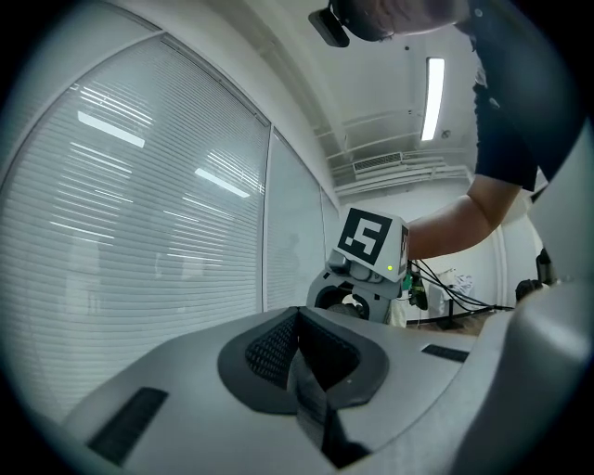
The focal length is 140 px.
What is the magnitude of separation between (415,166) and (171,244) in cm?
334.8

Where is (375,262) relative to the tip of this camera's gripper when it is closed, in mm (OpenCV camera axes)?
(73, -29, 23)

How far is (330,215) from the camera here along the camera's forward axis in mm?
2228

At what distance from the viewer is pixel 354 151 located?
8.069 ft

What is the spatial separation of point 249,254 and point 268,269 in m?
0.153

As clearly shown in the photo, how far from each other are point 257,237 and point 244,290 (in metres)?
0.291

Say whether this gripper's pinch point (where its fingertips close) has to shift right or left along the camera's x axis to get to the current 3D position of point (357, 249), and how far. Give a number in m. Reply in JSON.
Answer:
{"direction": "right", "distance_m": 0.060}

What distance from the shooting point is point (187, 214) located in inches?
17.76

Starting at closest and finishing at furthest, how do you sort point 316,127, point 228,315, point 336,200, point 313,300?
point 313,300
point 228,315
point 316,127
point 336,200

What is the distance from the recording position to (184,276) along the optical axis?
1.358 feet

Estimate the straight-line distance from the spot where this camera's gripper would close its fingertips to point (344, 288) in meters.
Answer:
0.102

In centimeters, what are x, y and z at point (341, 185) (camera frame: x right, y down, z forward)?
(97.3, -117.7, 288.4)

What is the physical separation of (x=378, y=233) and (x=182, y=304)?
1.971ft

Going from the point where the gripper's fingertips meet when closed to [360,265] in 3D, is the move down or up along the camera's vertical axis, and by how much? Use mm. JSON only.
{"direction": "up", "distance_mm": 21}

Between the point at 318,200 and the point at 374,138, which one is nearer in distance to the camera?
the point at 318,200

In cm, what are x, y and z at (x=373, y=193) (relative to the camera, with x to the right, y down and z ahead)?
(170.0, -100.2, 279.4)

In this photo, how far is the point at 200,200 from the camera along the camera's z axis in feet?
1.650

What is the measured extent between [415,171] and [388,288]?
10.121 feet

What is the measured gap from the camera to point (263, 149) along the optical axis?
891mm

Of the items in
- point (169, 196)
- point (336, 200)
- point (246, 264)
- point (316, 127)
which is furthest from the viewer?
point (336, 200)

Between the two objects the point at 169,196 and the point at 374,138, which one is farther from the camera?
the point at 374,138

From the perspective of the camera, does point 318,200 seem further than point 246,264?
Yes

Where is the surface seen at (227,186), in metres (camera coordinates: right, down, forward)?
(-0.339, -0.255, 0.626)

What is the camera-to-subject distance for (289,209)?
3.583ft

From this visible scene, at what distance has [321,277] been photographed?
209mm

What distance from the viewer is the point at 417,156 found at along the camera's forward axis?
78.73 inches

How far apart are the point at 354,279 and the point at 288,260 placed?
83.4 centimetres
